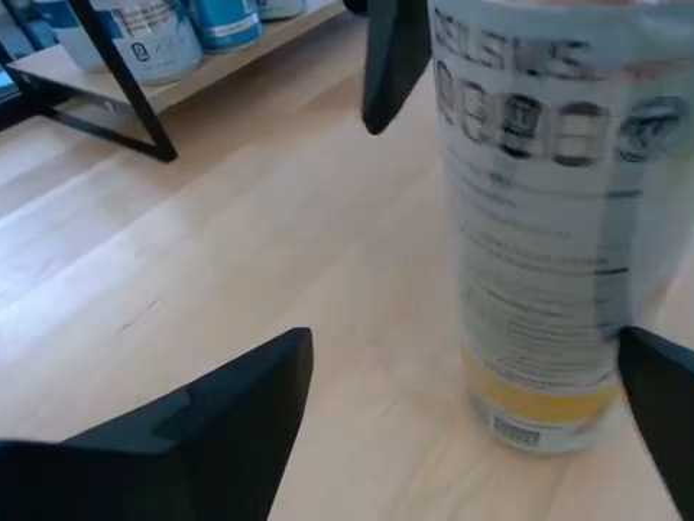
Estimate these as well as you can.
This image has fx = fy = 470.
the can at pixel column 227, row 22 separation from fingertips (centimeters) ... 33.5
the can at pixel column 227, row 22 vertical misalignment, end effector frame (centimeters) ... up 10.6
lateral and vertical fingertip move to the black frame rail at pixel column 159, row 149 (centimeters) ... left 19.1, up 2.0
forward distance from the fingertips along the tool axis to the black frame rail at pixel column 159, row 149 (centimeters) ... 23.7
